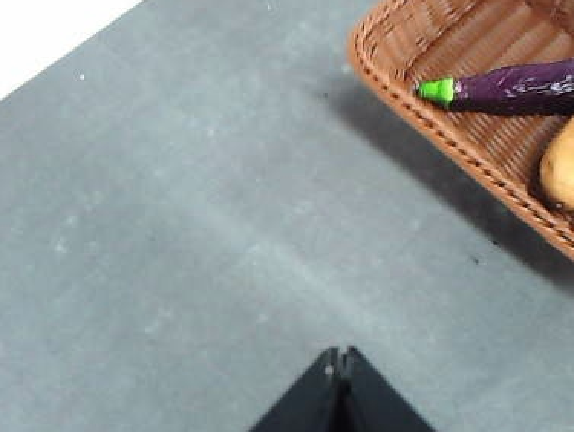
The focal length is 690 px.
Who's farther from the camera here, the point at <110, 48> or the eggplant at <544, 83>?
point at <110, 48>
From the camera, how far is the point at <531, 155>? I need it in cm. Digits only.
58.2
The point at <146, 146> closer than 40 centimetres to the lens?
No
